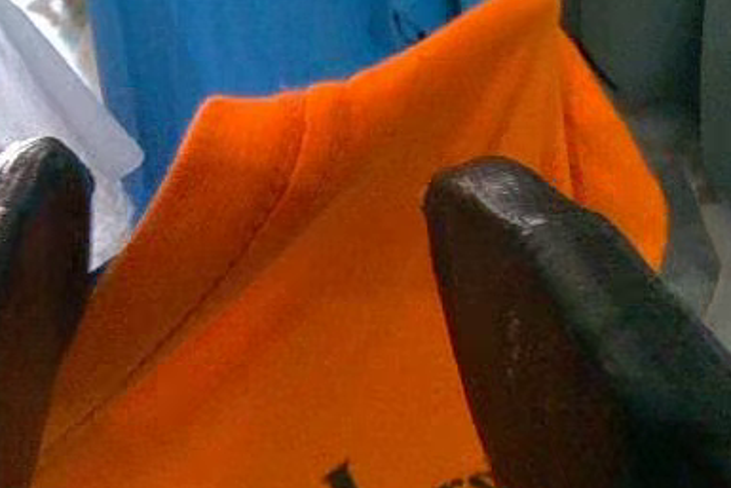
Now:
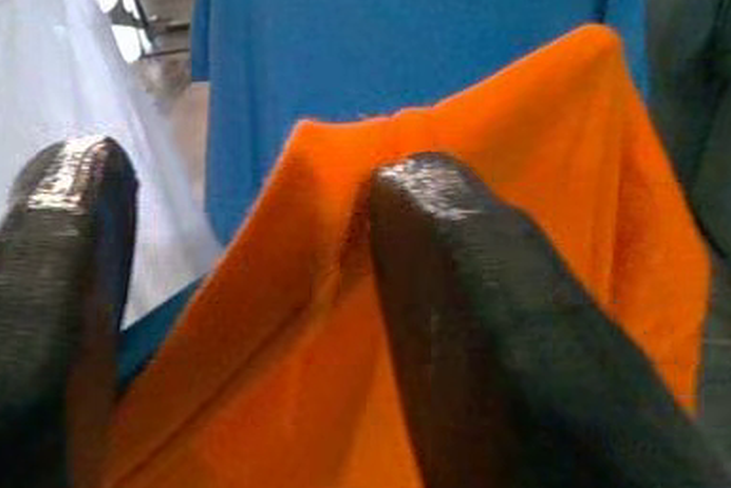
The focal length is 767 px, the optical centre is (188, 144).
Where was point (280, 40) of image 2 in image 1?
out of view
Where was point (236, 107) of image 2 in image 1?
[110, 1]
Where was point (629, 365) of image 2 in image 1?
on the gripper
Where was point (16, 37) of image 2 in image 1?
out of view
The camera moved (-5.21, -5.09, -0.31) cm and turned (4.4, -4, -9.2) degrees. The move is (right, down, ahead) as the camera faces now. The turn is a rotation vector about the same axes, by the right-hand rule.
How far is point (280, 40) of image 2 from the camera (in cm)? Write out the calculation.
In image 1: out of view, so can't triangulate
Depth ≈ 71.5 cm
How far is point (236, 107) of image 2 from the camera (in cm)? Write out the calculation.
In image 1: (110, 1)
Lens distortion: small
With the camera's turn undone = (110, 1) rotated by (-4.4, 4, 9.2) degrees = (183, 55)
Shift in x = 183 − 236 = -53 px
Pixels from centre = 183 − 188 = -5 px
Depth = (focal length × move right − pixels from centre × move ahead) / shift = (767 × (-5.21) − (-5) × (-0.31)) / (-53) = (-3996.07 − 1.55) / (-53) = -3997.62 / (-53) = 75.4 cm
